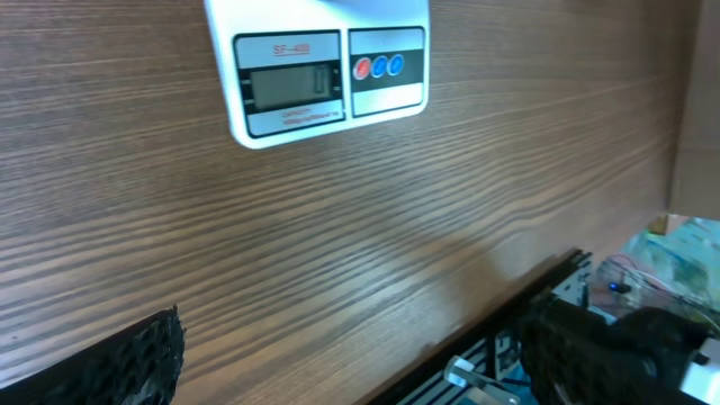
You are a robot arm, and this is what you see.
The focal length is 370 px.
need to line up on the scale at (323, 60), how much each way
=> Left by 22 mm, up by 53 mm.
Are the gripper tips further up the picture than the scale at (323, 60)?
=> No.
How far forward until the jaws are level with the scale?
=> 163 mm.
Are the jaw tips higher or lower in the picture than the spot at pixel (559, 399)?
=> Higher.
